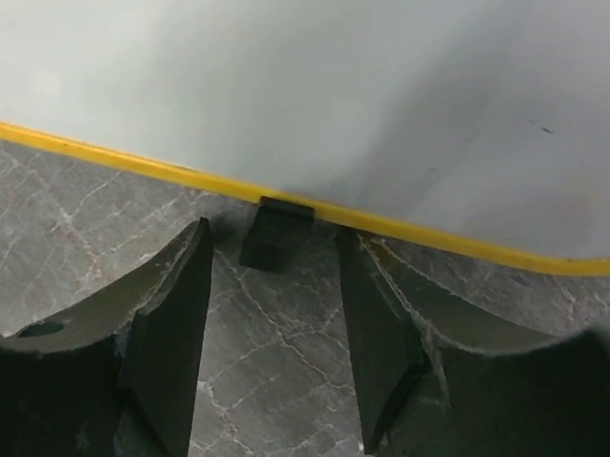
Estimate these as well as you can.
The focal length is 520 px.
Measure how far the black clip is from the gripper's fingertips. approximately 0.3 cm
